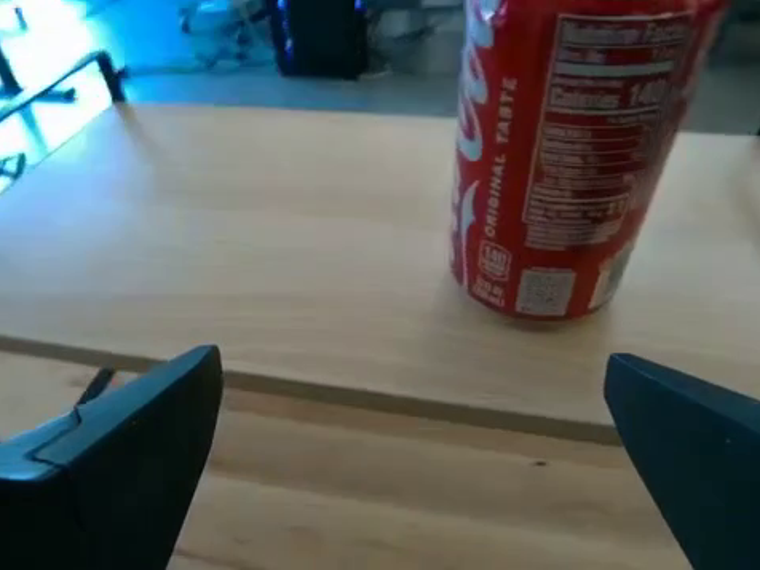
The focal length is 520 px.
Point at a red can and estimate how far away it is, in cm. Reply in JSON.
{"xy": [581, 61], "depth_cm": 12.0}
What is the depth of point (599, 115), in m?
0.13
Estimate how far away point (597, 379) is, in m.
0.17
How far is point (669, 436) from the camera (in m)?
0.09
